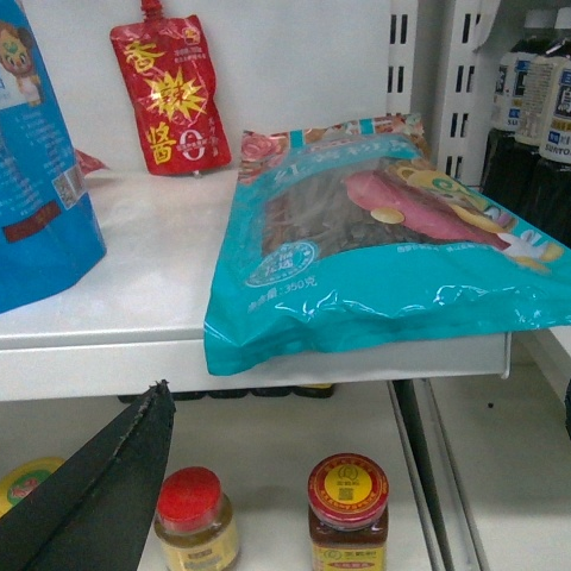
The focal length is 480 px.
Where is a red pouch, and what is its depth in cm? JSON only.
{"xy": [163, 54], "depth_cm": 48.2}
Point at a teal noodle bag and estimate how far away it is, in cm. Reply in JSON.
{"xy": [356, 249], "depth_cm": 25.6}
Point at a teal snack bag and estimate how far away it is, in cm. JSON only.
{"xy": [5, 165], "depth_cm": 25.8}
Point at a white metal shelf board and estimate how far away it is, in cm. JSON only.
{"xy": [261, 445], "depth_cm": 58.7}
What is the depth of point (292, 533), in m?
0.483
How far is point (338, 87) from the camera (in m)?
0.524
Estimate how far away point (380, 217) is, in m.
0.283
